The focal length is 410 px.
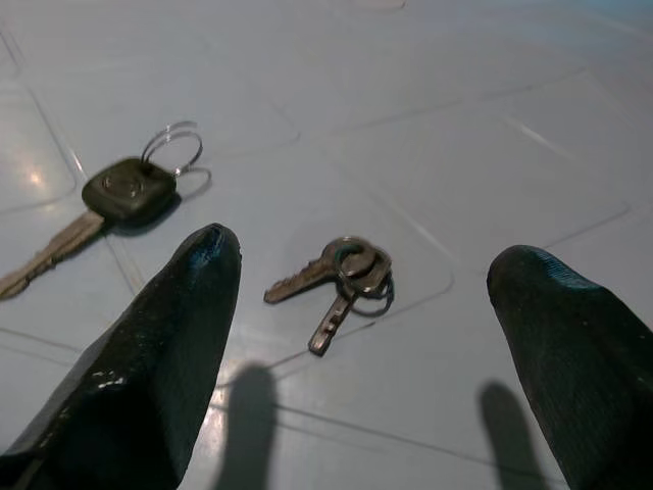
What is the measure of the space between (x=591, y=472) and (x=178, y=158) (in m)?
0.185

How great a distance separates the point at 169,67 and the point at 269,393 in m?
0.205

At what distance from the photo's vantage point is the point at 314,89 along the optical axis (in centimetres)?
24.5

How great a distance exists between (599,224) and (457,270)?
8.5 cm

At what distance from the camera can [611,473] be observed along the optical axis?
2.46 inches

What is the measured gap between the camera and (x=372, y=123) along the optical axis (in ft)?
0.747

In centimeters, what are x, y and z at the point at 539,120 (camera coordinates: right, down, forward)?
(13.1, -7.3, 24.9)

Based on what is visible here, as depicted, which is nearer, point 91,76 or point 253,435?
point 253,435

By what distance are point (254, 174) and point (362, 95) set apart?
0.096 meters

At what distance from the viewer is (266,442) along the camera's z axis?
0.389 feet

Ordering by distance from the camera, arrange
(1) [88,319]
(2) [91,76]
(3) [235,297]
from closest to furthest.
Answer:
(3) [235,297], (1) [88,319], (2) [91,76]

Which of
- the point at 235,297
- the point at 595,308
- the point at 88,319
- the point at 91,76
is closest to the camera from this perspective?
the point at 595,308

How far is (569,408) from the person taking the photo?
0.071 m

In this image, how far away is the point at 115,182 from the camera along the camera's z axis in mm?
167

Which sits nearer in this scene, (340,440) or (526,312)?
(526,312)

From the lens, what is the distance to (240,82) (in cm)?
24.2

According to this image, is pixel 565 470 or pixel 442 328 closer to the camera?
pixel 565 470

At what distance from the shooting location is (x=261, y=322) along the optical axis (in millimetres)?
142

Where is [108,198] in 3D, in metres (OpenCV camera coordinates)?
(-0.084, -0.017, 0.160)

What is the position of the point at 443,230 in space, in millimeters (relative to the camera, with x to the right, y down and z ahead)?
(52, -5, 179)

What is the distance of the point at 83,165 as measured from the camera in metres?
0.184

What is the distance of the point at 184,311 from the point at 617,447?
2.74 inches
